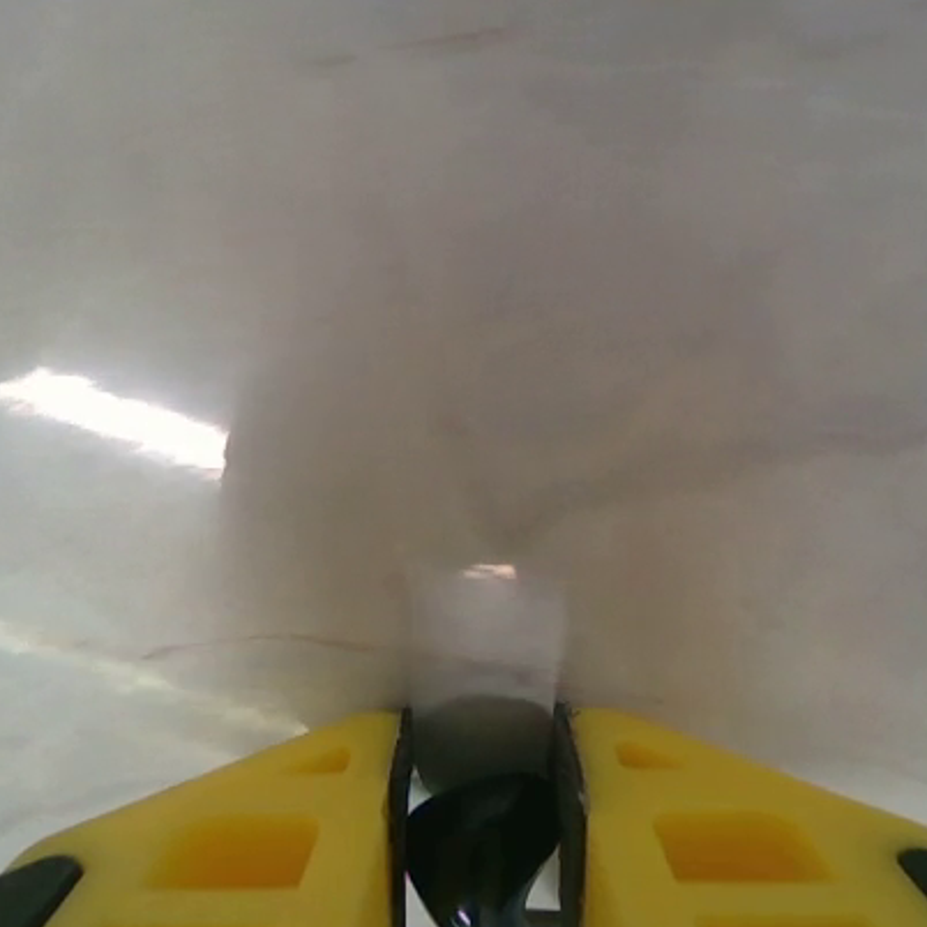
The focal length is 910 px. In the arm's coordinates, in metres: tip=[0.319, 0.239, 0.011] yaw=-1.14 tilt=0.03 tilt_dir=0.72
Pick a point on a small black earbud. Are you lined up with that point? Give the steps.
Small black earbud: pixel (480, 849)
Going straight down, the gripper lands at: (483, 757)
Offset right in the image ≈ -0.001 m
Offset up in the image ≈ -0.004 m
Image right, in the arm's axes = (cos(yaw), sin(yaw)) = (cos(-1.14), sin(-1.14)) = (0.418, -0.909)
Image up, in the arm's axes = (-sin(yaw), cos(yaw)) = (0.909, 0.418)
Move = offset right × image right + offset up × image up = -0.001 × (0.418, -0.909) + (-0.004) × (0.909, 0.418) = (-0.004, -0.001) m
Goal = tip + move = (0.319, 0.239) + (-0.004, -0.001) = (0.315, 0.238) m
Length of the move = √((-0.004)² + (-0.001)²) = 0.004 m
Lined up (within 0.02 m)? 0.004 < 0.02, so yes
